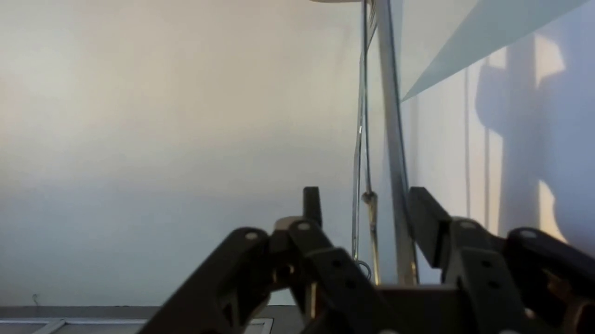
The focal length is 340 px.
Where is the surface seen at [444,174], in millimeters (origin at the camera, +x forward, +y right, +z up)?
(272, 116, -5)

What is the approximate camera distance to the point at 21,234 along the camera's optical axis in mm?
470

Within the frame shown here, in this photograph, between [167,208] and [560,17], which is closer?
[560,17]

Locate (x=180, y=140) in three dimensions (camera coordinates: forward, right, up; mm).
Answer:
(443, -155, 36)

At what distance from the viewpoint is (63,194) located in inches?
18.13

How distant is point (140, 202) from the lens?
45.5 cm

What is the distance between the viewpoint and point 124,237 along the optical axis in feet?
1.509

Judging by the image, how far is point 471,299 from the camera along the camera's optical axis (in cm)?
8.3

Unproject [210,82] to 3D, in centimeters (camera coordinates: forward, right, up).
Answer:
(43.2, -11.3, 10.9)

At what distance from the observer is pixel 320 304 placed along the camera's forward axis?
102mm

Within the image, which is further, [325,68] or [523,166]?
[325,68]

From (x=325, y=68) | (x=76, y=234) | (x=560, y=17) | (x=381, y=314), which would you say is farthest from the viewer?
(x=76, y=234)

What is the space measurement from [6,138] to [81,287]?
0.225m

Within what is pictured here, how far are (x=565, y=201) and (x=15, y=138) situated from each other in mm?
586

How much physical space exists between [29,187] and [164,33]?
0.917 ft

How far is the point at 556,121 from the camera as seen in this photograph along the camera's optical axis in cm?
14.0

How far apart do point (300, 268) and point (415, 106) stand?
28.6 centimetres

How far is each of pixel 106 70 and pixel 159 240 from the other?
23.2cm

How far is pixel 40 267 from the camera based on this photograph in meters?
0.472

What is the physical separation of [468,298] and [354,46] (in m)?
0.374

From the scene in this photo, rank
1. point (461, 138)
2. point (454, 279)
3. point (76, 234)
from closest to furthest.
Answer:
point (454, 279) → point (461, 138) → point (76, 234)

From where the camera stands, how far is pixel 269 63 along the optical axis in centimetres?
42.3

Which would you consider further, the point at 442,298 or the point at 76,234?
the point at 76,234
